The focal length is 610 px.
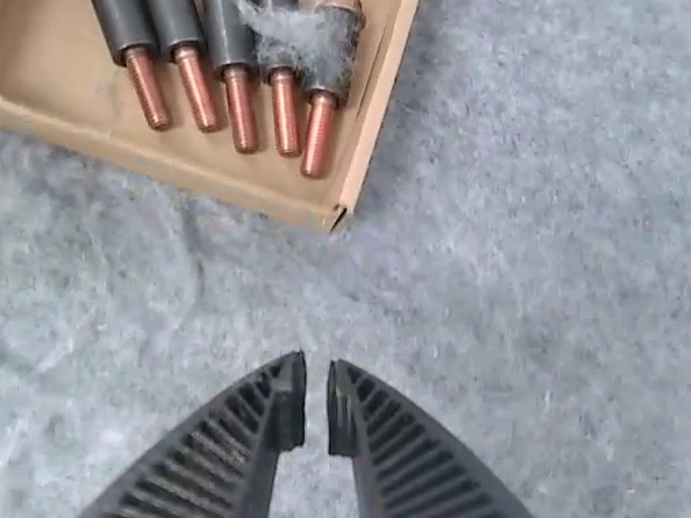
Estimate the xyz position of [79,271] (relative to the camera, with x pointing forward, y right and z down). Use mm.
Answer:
(229, -97, 5)

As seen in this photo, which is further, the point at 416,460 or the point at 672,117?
the point at 672,117

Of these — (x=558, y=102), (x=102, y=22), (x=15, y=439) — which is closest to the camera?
(x=15, y=439)

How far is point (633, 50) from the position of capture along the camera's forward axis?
290 mm

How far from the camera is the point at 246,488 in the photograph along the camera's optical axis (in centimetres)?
9.3

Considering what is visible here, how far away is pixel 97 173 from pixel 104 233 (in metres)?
0.024

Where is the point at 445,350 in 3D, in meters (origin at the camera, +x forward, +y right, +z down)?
(0.239, 0.039, 0.036)

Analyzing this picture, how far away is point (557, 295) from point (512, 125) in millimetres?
78

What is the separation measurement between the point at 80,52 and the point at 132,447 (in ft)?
0.513

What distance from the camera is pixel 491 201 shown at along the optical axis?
0.261 metres

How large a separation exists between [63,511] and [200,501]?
14.8cm

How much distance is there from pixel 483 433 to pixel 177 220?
0.470ft

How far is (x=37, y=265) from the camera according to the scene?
22.7cm

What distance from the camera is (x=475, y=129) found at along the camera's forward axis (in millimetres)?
268

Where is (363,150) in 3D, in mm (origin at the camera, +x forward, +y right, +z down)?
(213, 6, -38)

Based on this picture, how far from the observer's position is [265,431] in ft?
0.351

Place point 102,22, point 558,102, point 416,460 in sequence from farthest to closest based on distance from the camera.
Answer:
point 558,102
point 102,22
point 416,460

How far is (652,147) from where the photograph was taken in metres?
0.278

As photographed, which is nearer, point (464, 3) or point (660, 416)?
point (660, 416)

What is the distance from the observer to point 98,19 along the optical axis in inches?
9.53

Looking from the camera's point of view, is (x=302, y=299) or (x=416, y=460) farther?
(x=302, y=299)

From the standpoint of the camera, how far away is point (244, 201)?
23.3 centimetres

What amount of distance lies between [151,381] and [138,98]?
0.355ft
